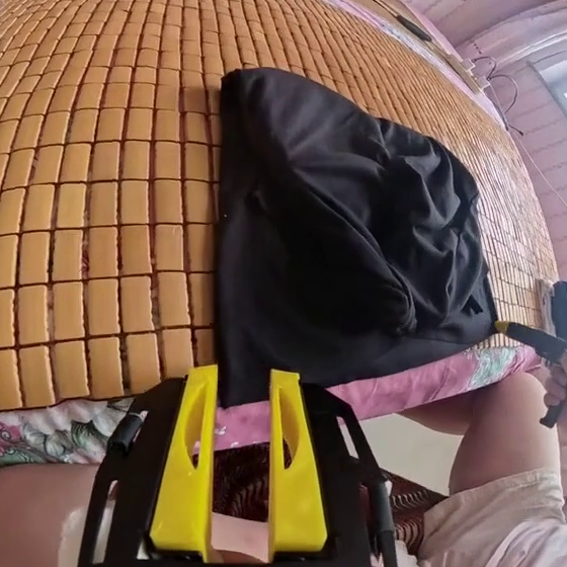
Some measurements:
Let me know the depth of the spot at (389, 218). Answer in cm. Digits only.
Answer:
26.3
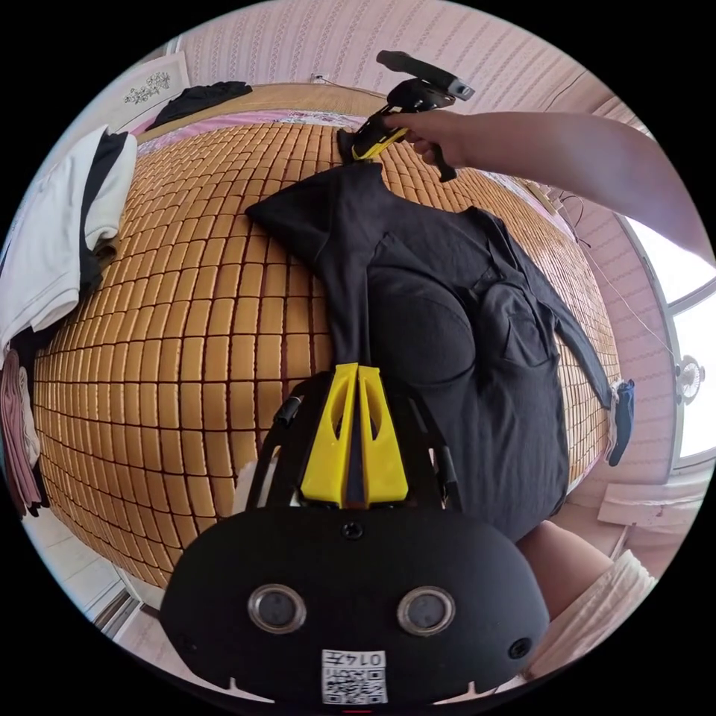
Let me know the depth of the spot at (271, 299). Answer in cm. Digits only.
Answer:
16.4
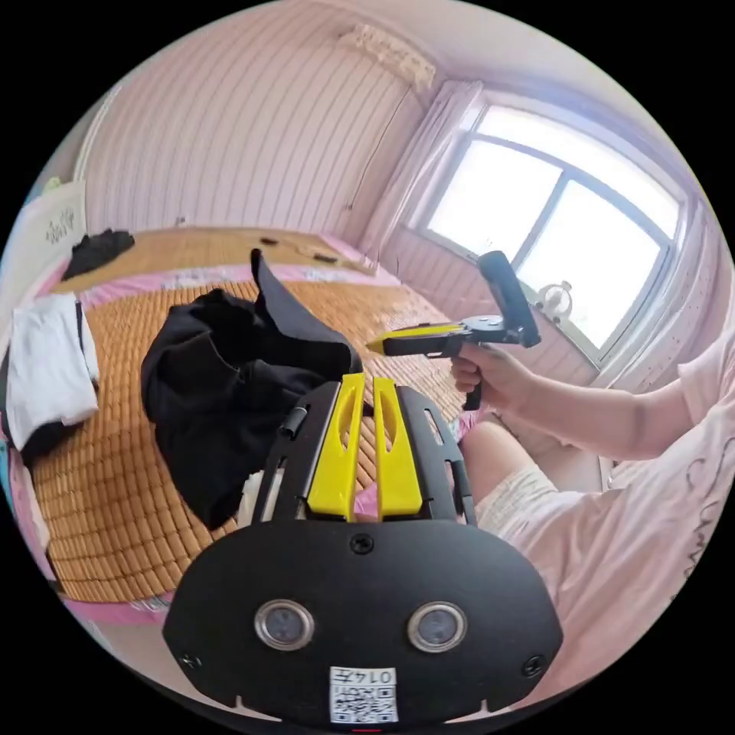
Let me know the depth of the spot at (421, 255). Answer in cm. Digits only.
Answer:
165.4
